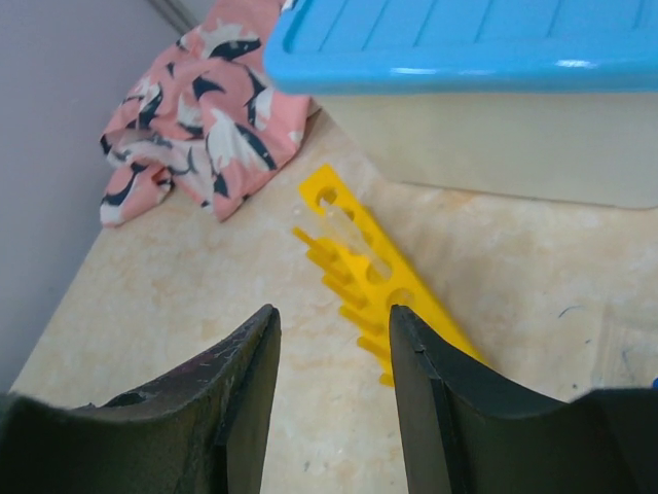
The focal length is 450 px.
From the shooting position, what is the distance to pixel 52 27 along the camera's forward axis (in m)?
0.67

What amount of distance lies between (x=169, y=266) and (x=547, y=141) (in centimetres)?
48.7

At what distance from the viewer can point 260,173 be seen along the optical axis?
57.2cm

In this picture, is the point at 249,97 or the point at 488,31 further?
the point at 249,97

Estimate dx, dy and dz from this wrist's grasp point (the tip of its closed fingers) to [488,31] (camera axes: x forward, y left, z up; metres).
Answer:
(0.114, -0.094, 0.151)

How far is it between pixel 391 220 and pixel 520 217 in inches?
5.05

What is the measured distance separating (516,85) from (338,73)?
122 mm

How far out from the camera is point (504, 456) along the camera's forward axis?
0.05m

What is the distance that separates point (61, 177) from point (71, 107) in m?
0.11

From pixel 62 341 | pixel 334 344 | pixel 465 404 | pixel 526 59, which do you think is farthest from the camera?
pixel 62 341

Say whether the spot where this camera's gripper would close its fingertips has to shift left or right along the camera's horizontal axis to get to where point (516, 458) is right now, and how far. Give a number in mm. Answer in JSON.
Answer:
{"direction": "right", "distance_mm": 19}

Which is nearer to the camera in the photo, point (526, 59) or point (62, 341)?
point (526, 59)

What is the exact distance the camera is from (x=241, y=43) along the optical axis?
630mm

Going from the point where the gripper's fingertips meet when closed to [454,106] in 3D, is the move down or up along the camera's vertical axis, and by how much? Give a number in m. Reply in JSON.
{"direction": "up", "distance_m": 0.119}

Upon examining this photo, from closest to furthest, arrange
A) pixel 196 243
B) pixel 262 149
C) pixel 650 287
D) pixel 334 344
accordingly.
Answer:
pixel 650 287 < pixel 334 344 < pixel 262 149 < pixel 196 243

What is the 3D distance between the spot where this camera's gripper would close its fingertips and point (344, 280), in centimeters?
29.4

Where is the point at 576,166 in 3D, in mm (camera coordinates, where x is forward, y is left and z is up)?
(322, -184, 60)

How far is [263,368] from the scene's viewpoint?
0.372 feet

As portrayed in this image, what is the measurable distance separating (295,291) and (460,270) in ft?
0.58

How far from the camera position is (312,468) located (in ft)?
1.28

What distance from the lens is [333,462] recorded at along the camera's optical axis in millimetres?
384

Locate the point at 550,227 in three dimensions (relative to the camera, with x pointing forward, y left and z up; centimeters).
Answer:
(37.8, -19.3, 1.7)

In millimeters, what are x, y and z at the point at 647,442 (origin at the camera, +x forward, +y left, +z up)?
(31, -23, -14)

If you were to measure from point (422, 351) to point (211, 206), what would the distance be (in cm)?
55.6

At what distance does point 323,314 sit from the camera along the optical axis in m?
0.46

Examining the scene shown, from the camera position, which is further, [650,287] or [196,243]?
[196,243]

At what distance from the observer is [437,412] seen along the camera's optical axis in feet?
0.25
